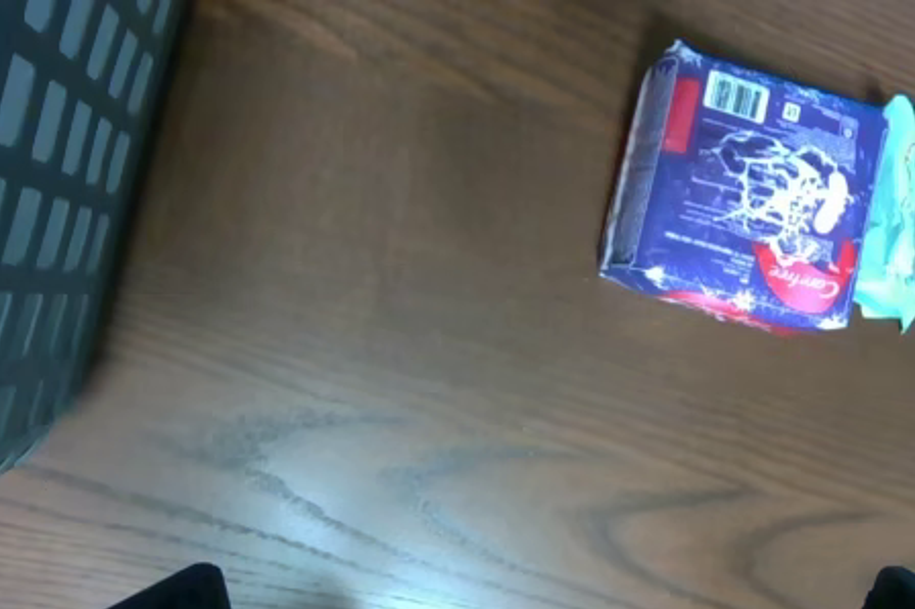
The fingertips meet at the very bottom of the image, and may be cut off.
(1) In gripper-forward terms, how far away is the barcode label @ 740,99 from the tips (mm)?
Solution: 283 millimetres.
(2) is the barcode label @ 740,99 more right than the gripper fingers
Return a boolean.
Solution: True
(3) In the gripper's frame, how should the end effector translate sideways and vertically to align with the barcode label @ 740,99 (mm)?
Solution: 98 millimetres right, 48 millimetres up.
